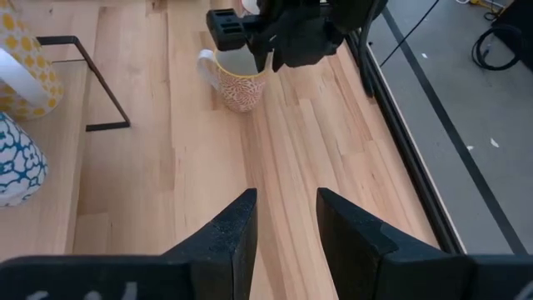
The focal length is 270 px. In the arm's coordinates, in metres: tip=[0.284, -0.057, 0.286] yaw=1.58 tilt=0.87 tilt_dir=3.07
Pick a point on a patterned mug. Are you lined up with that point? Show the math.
Patterned mug: pixel (22, 159)
Going straight down, the gripper lands at: (250, 274)
Offset right in the image ≈ -0.195 m
Offset up in the image ≈ 0.064 m
Image right, in the arm's axes = (cos(yaw), sin(yaw)) = (cos(1.58), sin(1.58)) = (-0.009, 1.000)
Image up, in the arm's axes = (-sin(yaw), cos(yaw)) = (-1.000, -0.009)
Move = offset right × image right + offset up × image up = -0.195 × (-0.009, 1.000) + 0.064 × (-1.000, -0.009) = (-0.062, -0.196) m
New position = tip + move = (0.284, -0.057) + (-0.062, -0.196) = (0.222, -0.253) m
Distance to move = √((-0.062)² + (-0.196)²) = 0.206 m
Lined up (within 0.02 m)? 0.206 ≥ 0.02, so no
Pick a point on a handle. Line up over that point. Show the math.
Handle: pixel (206, 54)
Going straight down, the gripper lands at: (250, 274)
Offset right in the image ≈ -0.081 m
Offset up in the image ≈ 0.290 m
Image right, in the arm's axes = (cos(yaw), sin(yaw)) = (cos(1.58), sin(1.58)) = (-0.009, 1.000)
Image up, in the arm's axes = (-sin(yaw), cos(yaw)) = (-1.000, -0.009)
Move = offset right × image right + offset up × image up = -0.081 × (-0.009, 1.000) + 0.290 × (-1.000, -0.009) = (-0.289, -0.084) m
New position = tip + move = (0.284, -0.057) + (-0.289, -0.084) = (-0.005, -0.141) m
Distance to move = √((-0.289)² + (-0.084)²) = 0.301 m
Already lined up (within 0.02 m)? 0.301 ≥ 0.02, so no
